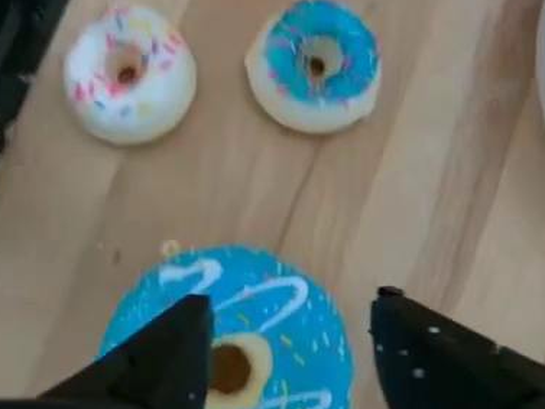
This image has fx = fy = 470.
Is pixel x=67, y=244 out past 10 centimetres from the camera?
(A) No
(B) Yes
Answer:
B
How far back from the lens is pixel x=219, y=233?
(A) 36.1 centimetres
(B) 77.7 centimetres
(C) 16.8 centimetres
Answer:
C
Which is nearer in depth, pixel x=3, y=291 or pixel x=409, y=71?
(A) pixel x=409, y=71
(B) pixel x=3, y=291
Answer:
B
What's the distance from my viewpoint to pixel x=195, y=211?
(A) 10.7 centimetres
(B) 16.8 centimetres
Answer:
B
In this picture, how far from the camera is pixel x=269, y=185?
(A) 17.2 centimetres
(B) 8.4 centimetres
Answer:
A
